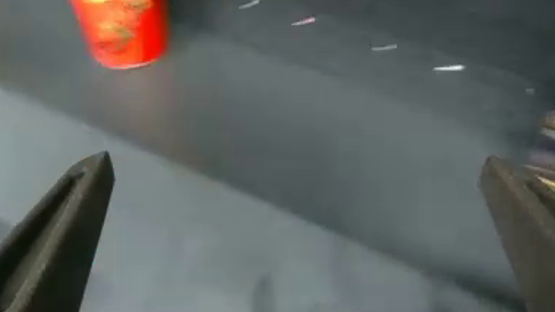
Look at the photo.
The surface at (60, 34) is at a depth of 46.3 centimeters.
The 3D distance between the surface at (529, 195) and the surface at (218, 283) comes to 23.8 centimeters.
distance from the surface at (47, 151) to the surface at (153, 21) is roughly 14.3 centimeters
